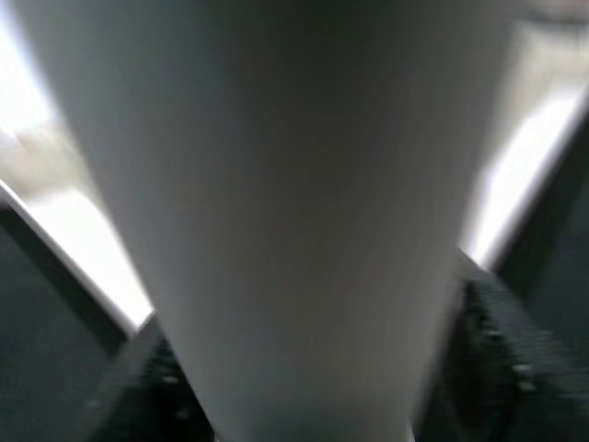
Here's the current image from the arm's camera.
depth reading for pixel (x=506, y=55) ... 42 mm
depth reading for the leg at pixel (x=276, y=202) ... 43 mm
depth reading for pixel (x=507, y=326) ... 62 mm
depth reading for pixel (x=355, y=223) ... 45 mm
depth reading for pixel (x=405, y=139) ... 41 mm
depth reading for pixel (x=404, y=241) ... 49 mm
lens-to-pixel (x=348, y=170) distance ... 42 mm
